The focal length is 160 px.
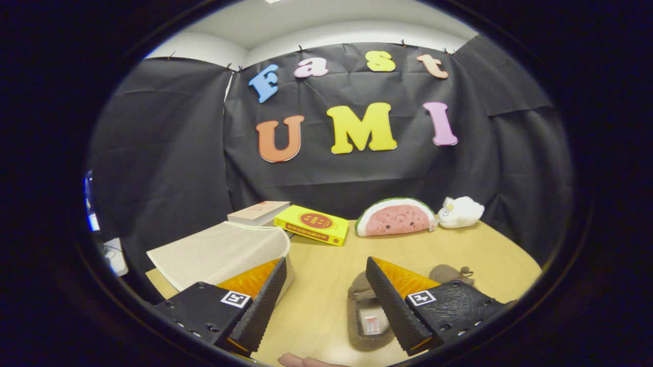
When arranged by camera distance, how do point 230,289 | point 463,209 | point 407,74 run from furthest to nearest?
point 407,74
point 463,209
point 230,289

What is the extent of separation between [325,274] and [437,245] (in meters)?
0.37

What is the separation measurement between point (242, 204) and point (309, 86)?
1015 mm

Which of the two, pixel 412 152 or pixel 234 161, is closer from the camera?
pixel 412 152

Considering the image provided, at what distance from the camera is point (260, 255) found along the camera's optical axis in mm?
220

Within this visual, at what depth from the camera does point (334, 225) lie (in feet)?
1.92

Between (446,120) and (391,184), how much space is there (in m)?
0.57

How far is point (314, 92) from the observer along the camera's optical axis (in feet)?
2.83

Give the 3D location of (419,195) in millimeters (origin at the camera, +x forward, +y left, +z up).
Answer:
(818, -485, -59)

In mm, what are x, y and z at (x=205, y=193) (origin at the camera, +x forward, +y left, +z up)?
(820, 805, -57)

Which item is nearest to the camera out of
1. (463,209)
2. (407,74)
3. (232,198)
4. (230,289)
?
(230,289)

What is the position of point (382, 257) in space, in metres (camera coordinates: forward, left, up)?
(0.415, -0.146, -0.234)

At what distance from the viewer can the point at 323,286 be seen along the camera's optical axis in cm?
29.8

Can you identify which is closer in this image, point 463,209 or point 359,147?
point 463,209

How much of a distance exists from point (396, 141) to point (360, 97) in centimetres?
36.8

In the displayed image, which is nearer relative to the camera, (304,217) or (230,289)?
(230,289)

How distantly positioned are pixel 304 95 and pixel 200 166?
844mm

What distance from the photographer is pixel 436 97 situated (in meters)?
0.70

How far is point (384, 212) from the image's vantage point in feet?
1.81

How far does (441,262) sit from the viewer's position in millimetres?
319

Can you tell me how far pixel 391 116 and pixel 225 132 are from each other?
1116 mm

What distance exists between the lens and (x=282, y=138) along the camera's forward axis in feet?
3.07

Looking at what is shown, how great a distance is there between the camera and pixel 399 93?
76.5 centimetres
